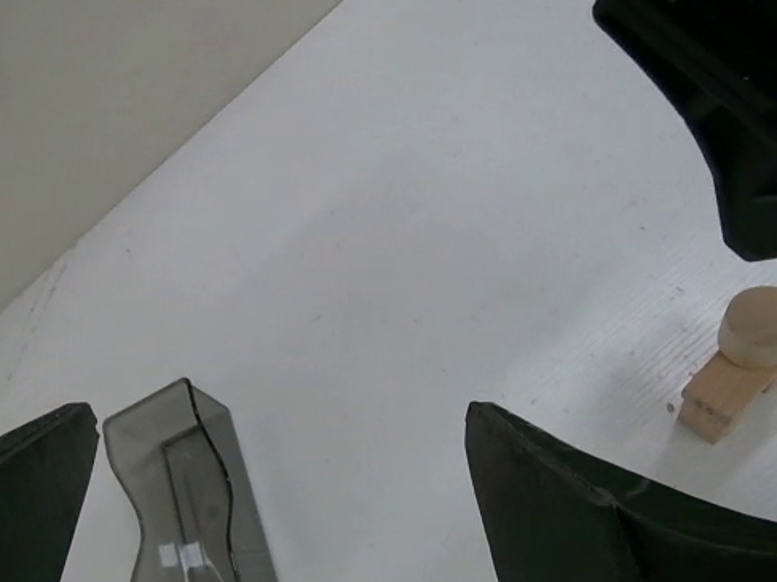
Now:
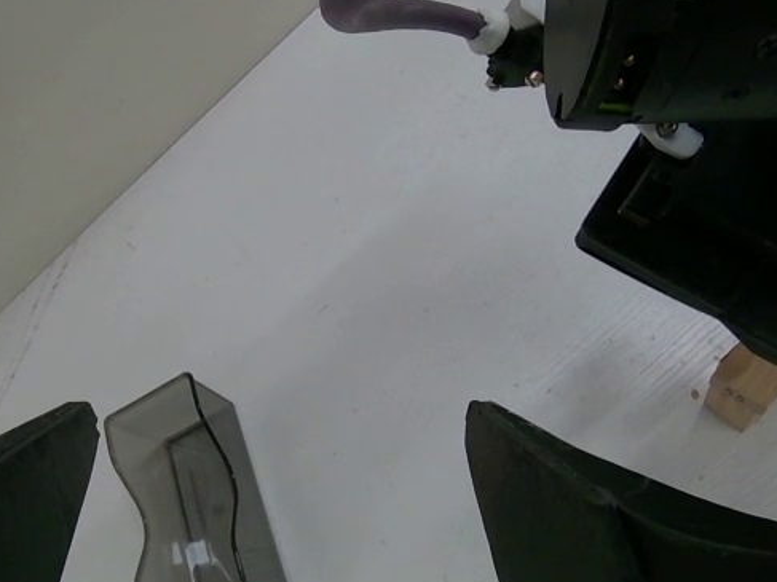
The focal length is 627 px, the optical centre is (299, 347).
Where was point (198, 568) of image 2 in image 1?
[192, 570]
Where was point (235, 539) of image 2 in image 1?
[230, 540]
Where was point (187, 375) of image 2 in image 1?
[185, 380]
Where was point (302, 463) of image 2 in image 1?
[295, 467]
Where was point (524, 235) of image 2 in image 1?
[512, 251]
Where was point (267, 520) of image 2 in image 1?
[260, 523]
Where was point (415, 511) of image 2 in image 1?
[404, 515]
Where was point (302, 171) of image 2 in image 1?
[298, 183]
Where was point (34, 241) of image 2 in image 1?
[33, 245]
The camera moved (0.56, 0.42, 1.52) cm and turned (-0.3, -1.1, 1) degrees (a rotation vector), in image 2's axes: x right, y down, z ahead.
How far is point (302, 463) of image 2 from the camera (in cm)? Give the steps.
Match in image 1: (295, 467)
Lens distortion: small
With the camera's turn undone = (295, 467) rotated by (0.3, 1.1, -1) degrees = (309, 464)
Parallax in x = 309 − 302 = 7 px, too small to triangulate
Estimated depth ≈ 44.7 cm
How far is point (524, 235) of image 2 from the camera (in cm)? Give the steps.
Match in image 1: (512, 251)
Lens distortion: small
With the camera's turn undone = (512, 251) rotated by (0.3, 1.1, -1) degrees = (524, 243)
Parallax in y = 243 − 235 = 8 px, too small to triangulate
Estimated depth ≈ 43.3 cm
